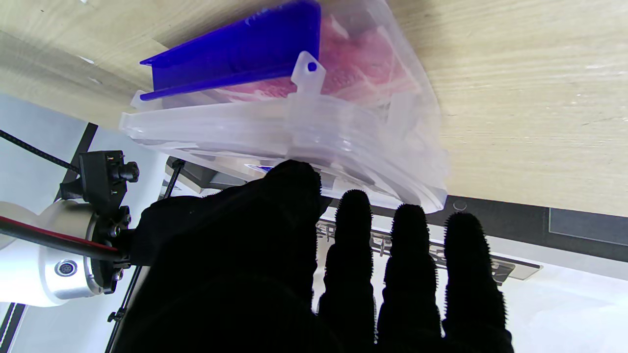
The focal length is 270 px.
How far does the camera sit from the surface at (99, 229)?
21.8 centimeters
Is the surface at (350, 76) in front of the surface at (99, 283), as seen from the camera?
Yes
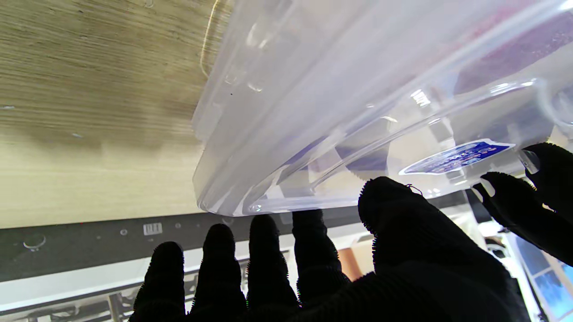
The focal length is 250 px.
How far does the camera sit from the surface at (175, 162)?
22.2 centimeters
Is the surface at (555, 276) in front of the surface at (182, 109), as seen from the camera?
No
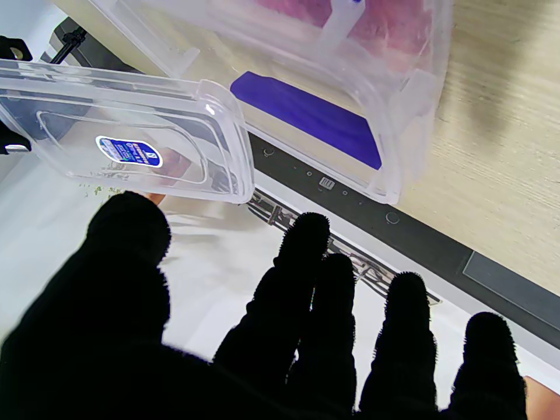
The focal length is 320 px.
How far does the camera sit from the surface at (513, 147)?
18.7 centimeters
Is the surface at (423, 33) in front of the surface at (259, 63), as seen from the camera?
Yes
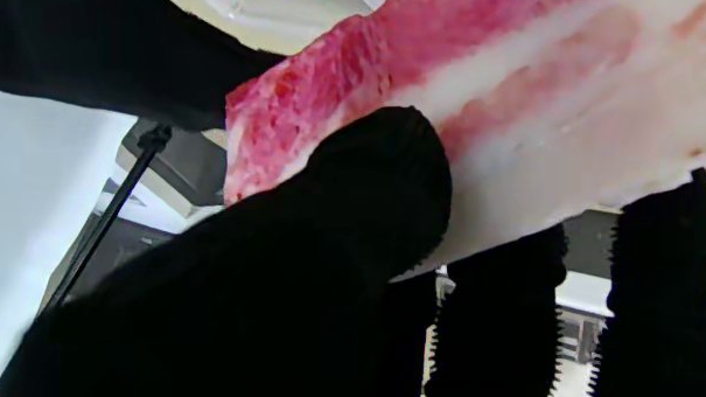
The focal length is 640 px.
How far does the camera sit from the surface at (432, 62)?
12.4 centimeters
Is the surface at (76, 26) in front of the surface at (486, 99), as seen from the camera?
No
